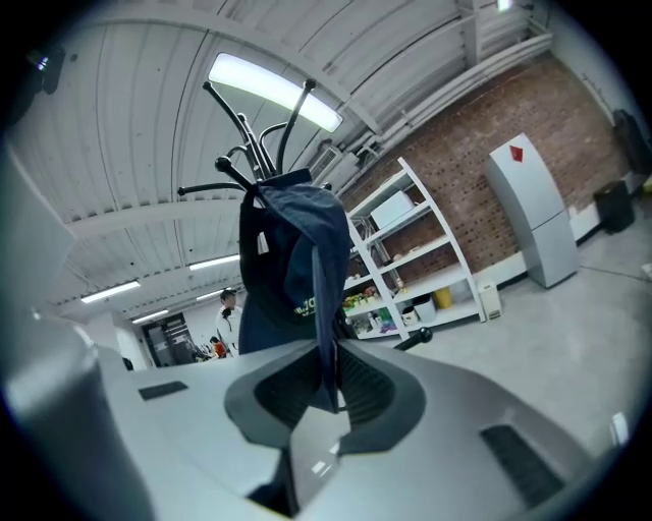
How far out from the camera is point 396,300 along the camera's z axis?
1811 millimetres

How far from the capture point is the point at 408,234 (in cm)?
210.7

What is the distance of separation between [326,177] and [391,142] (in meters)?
1.078

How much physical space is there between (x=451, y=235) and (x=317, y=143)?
6.315ft

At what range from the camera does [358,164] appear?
2.124 metres

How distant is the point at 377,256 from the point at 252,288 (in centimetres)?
231.7

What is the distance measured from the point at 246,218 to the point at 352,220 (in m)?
2.098

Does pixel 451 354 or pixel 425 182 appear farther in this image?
pixel 425 182

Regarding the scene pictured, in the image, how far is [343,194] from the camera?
2661mm

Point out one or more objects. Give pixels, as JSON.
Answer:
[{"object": "cap", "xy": [290, 253]}]

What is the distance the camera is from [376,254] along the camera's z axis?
7.660ft

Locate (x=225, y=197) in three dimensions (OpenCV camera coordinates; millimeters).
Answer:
(-1478, -962, 1890)

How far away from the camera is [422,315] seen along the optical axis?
1.622 meters

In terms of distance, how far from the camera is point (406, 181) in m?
1.655

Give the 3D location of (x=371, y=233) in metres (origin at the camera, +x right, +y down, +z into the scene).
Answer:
(0.691, -0.484, 2.353)

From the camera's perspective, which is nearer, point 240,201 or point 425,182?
point 425,182

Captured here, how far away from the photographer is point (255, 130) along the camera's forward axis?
48.23 inches

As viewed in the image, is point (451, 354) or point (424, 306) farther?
point (424, 306)
